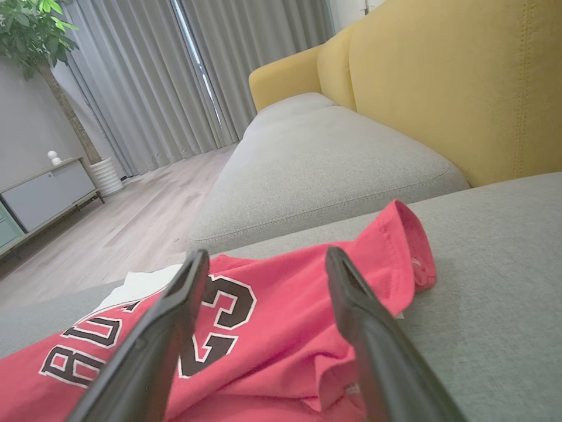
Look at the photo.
Operator: Can you see whether the jersey seen at (263, 357) or the yellow backrest seen at (473, 88) is farther from the camera?
Robot: I think the yellow backrest.
